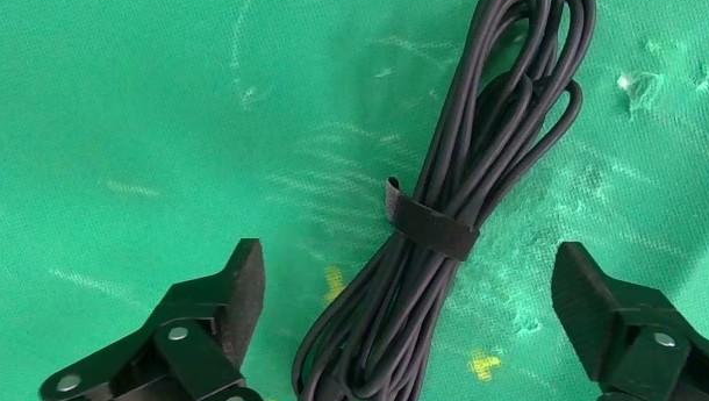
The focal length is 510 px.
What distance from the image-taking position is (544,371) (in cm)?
22.3

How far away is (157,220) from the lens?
0.23 meters

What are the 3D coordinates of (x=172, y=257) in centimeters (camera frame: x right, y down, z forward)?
(-8.1, 2.6, 22.9)

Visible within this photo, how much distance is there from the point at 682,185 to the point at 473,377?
12.4cm

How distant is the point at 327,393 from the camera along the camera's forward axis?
0.21 metres

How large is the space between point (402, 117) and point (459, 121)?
30mm

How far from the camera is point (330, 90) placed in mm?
215

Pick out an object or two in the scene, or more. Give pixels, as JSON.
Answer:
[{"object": "data cable", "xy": [443, 215]}]

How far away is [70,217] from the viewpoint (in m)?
0.23

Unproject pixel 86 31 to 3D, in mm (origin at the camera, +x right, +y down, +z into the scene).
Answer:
(-110, -69, 217)

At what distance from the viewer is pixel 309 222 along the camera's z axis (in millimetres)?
223

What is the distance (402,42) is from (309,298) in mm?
117

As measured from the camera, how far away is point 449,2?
207 millimetres

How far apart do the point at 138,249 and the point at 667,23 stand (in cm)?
24.2

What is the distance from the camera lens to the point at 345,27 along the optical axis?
0.21 meters
